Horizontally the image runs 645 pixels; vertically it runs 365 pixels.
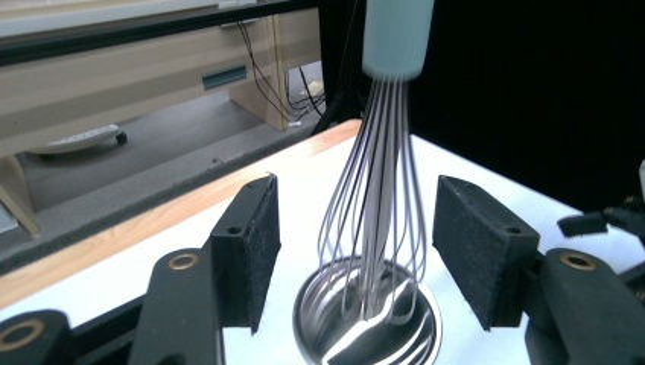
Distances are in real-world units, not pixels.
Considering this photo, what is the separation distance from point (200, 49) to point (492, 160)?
1302mm

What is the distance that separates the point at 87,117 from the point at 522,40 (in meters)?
1.576

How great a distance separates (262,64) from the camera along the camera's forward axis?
1671 mm

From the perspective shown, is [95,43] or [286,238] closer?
[286,238]

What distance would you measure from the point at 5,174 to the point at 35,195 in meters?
0.238

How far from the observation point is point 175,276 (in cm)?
6.2

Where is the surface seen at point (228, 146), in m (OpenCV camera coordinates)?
(-0.533, -0.205, 1.879)

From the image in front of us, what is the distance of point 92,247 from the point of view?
443 mm

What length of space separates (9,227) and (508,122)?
76.84 inches

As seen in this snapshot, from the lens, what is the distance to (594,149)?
0.977 m

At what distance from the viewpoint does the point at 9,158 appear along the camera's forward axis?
1.590 metres

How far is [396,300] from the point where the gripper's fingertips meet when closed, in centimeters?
26.8

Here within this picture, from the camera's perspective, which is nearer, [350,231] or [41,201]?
[350,231]

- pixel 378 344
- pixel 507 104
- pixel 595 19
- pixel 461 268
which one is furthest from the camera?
pixel 507 104

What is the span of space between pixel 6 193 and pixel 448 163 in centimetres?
159.2

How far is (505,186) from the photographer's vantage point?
0.492 meters

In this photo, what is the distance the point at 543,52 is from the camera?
0.950 metres

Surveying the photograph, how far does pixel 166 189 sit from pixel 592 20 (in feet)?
5.534

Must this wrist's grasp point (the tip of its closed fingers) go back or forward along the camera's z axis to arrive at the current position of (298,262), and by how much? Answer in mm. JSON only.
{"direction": "forward", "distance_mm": 283}

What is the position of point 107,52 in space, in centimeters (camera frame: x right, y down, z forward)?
(-81.8, -49.5, 124.2)

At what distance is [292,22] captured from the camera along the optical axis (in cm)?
164.5

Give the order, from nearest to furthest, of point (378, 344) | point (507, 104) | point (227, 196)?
1. point (378, 344)
2. point (227, 196)
3. point (507, 104)

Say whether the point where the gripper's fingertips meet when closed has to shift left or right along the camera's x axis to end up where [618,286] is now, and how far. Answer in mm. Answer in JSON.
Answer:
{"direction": "right", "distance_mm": 42}

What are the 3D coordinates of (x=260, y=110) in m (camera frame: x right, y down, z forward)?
(-0.383, -0.450, 2.048)

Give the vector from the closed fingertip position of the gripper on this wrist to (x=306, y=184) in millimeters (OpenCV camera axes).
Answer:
(-35, -4, 398)

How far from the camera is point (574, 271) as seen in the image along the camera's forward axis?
2.43 inches

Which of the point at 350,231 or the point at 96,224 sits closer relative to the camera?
the point at 350,231
